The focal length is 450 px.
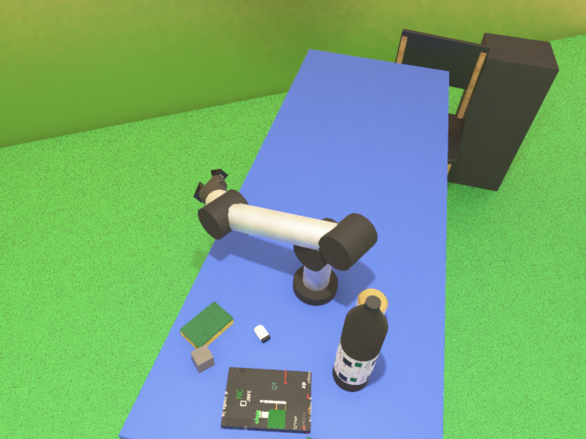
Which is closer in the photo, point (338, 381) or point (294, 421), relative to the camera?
point (294, 421)

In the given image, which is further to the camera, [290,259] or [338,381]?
[290,259]

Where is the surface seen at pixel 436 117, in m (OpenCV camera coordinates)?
(0.590, -0.421, 1.860)

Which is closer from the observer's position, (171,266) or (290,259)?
(290,259)

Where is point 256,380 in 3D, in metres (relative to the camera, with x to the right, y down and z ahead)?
(-0.083, 0.371, 1.037)

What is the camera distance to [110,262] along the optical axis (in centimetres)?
220.8

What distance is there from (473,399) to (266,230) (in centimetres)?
129.1

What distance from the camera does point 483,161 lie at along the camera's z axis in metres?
2.576

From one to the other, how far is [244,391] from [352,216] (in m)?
0.468

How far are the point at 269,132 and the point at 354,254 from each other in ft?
2.925

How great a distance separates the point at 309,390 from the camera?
3.372 feet

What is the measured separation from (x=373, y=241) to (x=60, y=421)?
1.433 m

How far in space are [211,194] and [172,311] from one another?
1.026 meters

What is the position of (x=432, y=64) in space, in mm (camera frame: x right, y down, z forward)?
(702, -783, 2268)

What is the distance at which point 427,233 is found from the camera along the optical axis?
1.409m

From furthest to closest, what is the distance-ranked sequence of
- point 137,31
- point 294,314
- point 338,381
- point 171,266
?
point 137,31 > point 171,266 > point 294,314 > point 338,381

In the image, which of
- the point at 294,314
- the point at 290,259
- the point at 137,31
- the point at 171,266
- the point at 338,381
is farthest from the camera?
the point at 137,31

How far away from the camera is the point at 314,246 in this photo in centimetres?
103.6

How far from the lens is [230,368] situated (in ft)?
3.461

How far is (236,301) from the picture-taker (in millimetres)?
1204

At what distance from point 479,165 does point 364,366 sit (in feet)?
6.529

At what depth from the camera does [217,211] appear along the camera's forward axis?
43.71 inches

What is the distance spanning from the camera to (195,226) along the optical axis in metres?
2.397
